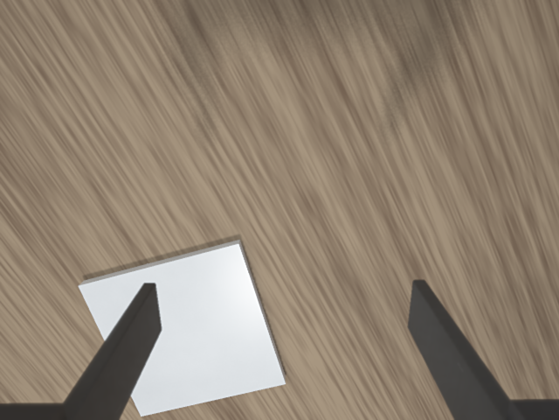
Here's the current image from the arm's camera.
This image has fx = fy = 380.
Give me the depth of the tile at (196,325). around 0.246 metres
how far apart the spot at pixel (206,27) and the spot at pixel (428,156) around 0.141 metres
please estimate depth for the spot at pixel (206,27) around 0.202 metres
Estimate the depth separation of the spot at pixel (29,294) relative to the spot at pixel (318,59). around 0.044 metres
